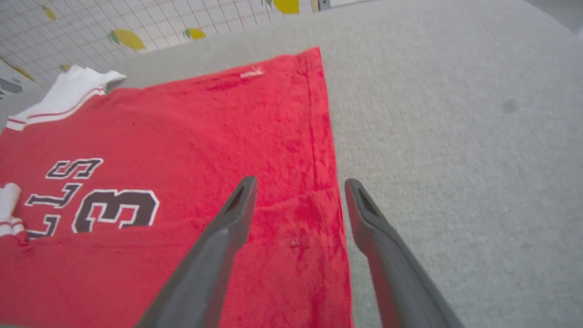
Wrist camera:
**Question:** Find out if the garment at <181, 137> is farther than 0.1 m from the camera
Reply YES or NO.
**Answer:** YES

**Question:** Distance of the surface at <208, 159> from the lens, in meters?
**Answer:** 0.195 m

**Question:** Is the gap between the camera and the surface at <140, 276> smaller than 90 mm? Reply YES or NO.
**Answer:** NO

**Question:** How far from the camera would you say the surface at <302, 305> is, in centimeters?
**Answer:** 12.7 cm

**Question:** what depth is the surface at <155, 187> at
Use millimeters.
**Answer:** 191 mm

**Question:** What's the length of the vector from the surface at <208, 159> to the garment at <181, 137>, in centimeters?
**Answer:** 4.4 cm

